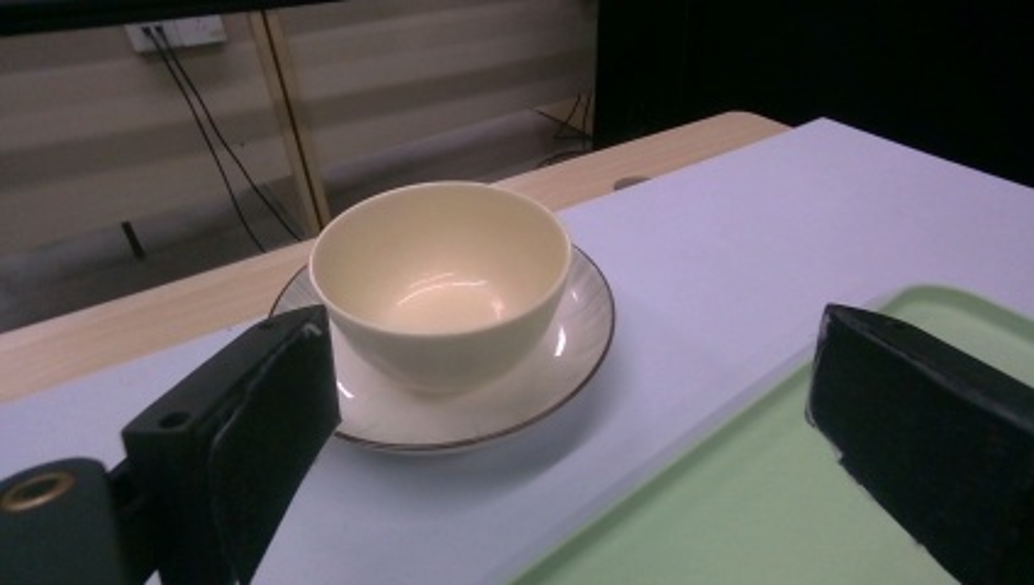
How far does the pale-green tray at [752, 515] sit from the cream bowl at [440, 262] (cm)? ~20.1 centimetres
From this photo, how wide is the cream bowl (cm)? ~11.5 centimetres
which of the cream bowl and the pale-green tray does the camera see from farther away the cream bowl
